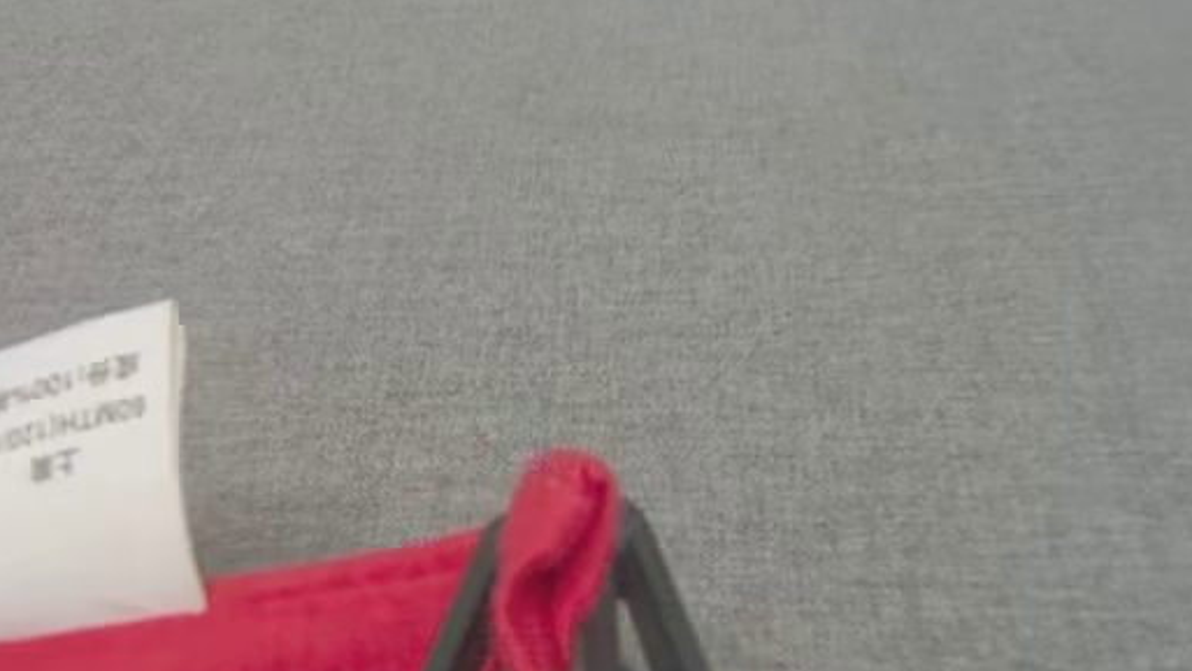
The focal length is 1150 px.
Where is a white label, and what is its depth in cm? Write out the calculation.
Position in the image: (70, 509)
Edges: (55, 333), (81, 626)
Apparent span = sqrt((81 - 55)^2 + (626 - 333)^2) = 294 px
Physical span ≈ 3.1 cm
Distance from the camera = focal length * physical span / apparent span = 1150 * 3.1 / 294 = 12.1 cm
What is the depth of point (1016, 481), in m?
0.148
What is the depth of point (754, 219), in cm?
18.5
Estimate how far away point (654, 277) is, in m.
0.180
